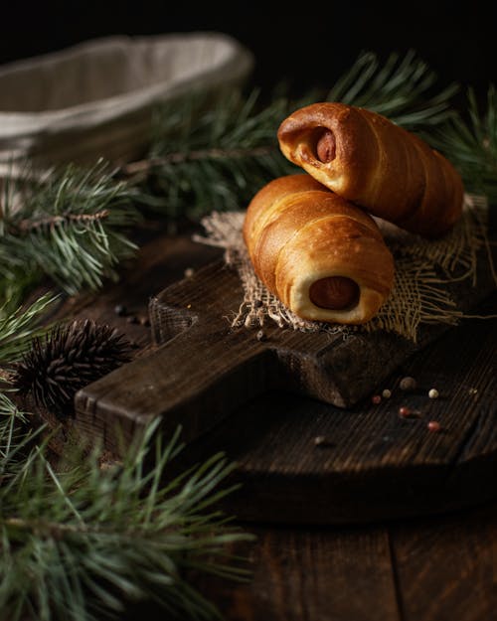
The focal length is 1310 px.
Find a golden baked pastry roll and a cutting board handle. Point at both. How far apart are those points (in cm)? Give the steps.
Golden baked pastry roll: pixel (374, 166), depth ≈ 67.5 cm
Cutting board handle: pixel (178, 384), depth ≈ 61.8 cm
Difference in the image plane ≈ 14.6 cm
Depth difference = 67.5 − 61.8 = 5.7 cm
Straight-line distance = √(difference in the image plane² + depth difference²) = √(14.6² + 5.7²) = 15.7 cm
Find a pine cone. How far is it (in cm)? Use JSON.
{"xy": [70, 363], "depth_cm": 64.4}
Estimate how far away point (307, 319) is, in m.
0.661
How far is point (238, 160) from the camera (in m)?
0.863
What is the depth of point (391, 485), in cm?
59.7
